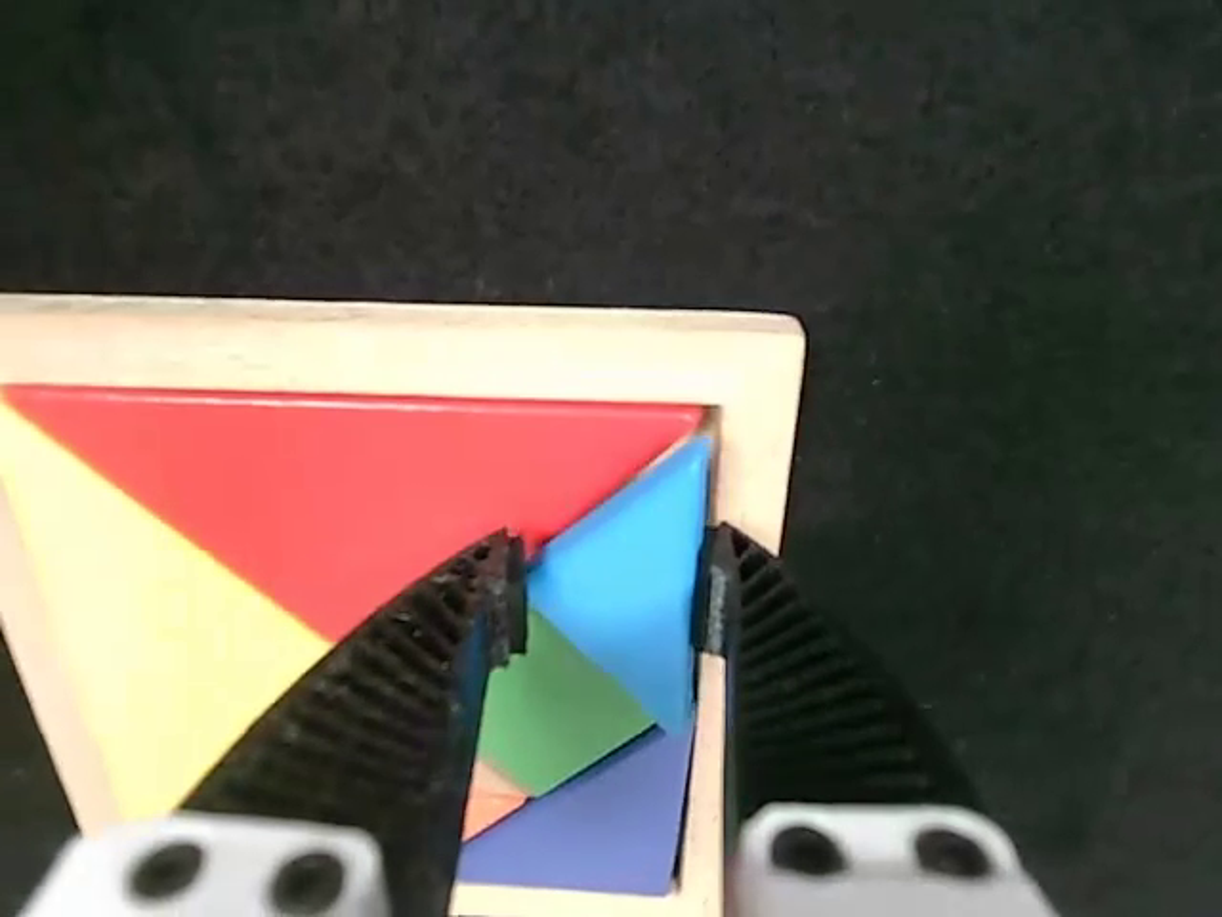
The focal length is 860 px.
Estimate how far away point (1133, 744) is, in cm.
16.1
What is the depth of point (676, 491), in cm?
11.8
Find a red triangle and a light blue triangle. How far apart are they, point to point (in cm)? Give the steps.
Red triangle: at (329, 497), depth ≈ 12.7 cm
Light blue triangle: at (613, 581), depth ≈ 12.4 cm
Gap across the image ≈ 4.3 cm
Depth gap = 12.7 − 12.4 = 0.3 cm
Distance = √(gap across the image² + depth gap²) = √(4.3² + 0.3²) = 4.3 cm
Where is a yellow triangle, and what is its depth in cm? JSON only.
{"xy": [176, 654], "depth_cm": 14.1}
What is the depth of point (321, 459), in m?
0.124
